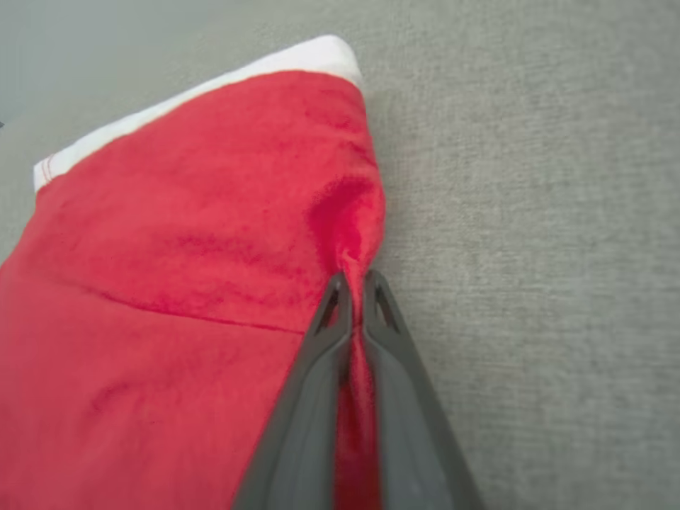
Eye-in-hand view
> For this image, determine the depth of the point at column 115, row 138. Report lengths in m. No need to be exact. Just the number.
0.15
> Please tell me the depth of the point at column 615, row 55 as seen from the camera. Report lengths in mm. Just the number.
114
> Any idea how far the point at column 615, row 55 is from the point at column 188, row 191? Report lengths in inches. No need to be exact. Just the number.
6
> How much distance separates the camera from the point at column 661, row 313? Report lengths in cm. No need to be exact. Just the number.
8
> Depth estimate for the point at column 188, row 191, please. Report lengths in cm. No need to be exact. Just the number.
12
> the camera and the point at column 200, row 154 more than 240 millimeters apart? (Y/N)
N.
